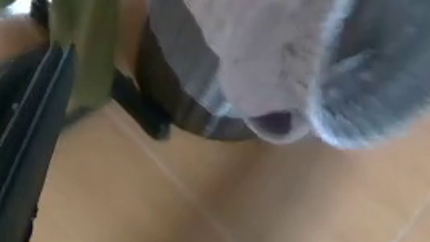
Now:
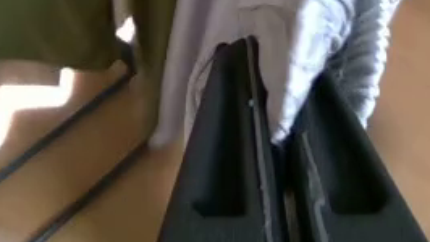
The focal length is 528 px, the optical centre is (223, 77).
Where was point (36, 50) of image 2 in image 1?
out of view
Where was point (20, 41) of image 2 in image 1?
out of view
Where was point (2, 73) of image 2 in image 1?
out of view
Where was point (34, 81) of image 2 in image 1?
out of view
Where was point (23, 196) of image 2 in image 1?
out of view
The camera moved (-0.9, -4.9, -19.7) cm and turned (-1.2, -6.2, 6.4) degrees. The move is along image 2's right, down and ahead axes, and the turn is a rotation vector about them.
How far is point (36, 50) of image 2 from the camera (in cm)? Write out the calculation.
In image 1: out of view, so can't triangulate
Depth ≈ 74.1 cm
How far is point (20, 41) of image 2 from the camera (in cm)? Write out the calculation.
In image 1: out of view, so can't triangulate
Depth ≈ 72.6 cm
